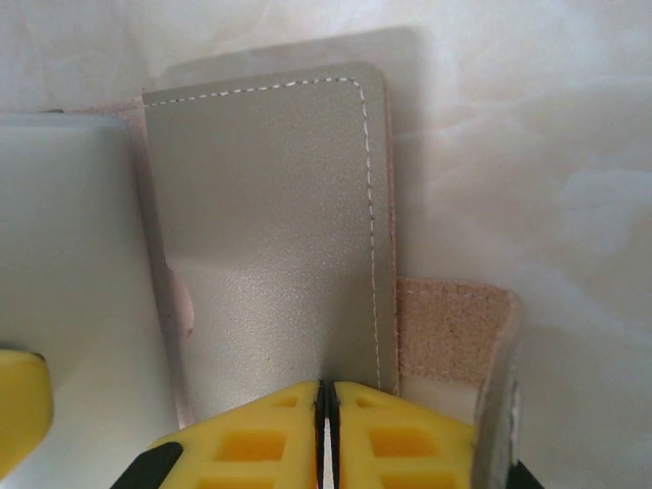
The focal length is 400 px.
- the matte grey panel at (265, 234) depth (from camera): 84 millimeters
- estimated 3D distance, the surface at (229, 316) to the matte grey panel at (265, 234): 25 millimeters
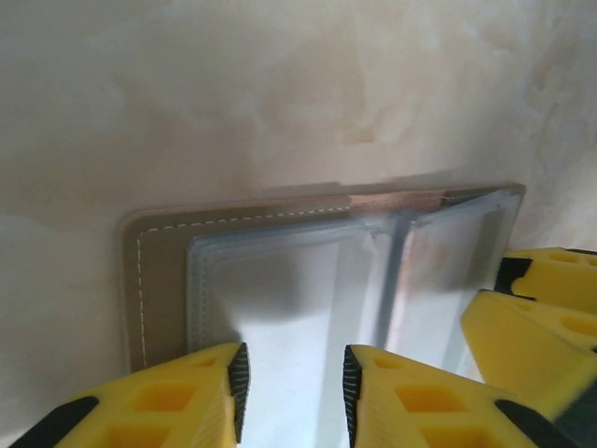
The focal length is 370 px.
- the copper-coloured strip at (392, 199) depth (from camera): 114 millimeters
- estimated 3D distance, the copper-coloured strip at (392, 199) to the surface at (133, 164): 76 millimeters
